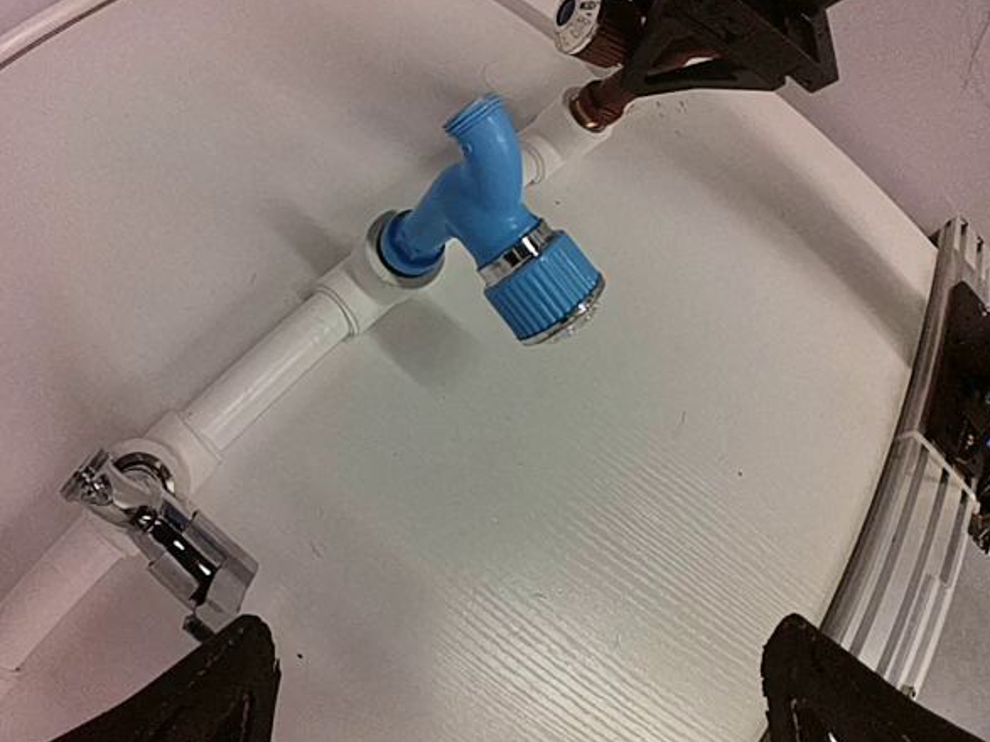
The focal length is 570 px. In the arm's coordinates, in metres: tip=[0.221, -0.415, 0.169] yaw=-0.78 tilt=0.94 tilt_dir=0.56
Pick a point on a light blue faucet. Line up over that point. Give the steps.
Light blue faucet: at (545, 287)
Spot straight below the gripper: (417, 631)
Offset right in the picture ≈ 0.023 m
Offset up in the picture ≈ 0.112 m
Picture right, in the arm's axes = (cos(yaw), sin(yaw)) = (cos(-0.78), sin(-0.78)) = (0.711, -0.703)
Picture up, in the arm's axes = (-sin(yaw), cos(yaw)) = (0.703, 0.711)
Move = offset right × picture right + offset up × picture up = 0.023 × (0.711, -0.703) + 0.112 × (0.703, 0.711) = (0.095, 0.063) m
Goal = tip + move = (0.221, -0.415) + (0.095, 0.063) = (0.316, -0.352) m
Distance to move = √(0.095² + 0.063²) = 0.114 m
Lined up already (within 0.02 m)? 0.114 ≥ 0.02, so no
